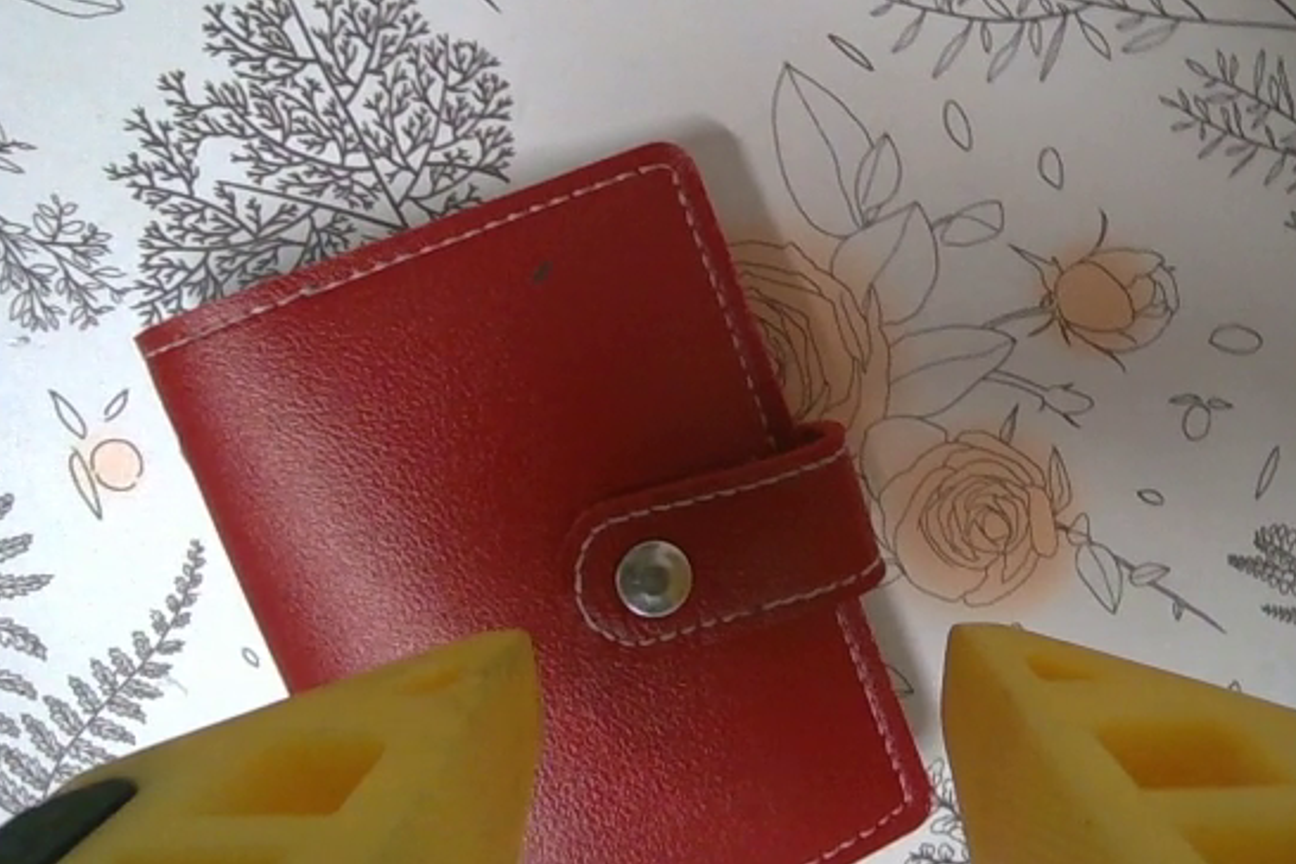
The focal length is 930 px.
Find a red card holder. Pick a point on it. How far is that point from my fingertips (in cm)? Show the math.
Where the fingertips would meet: pixel (742, 670), depth ≈ 9.3 cm
Red card holder: pixel (440, 414), depth ≈ 11.7 cm
Ahead = object depth - fingertip depth = 11.7 - 9.3 = 2.4 cm
Right of the fingertips ≈ -3.8 cm
Down from the fingertips ≈ -2.3 cm
Straight-line distance = √(ahead² + right² + down²) = √(2.4² + (-3.8)² + (-2.3)²) = 5.0 cm
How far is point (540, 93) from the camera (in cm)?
13.1
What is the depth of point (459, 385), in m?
0.117
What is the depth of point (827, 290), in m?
0.136
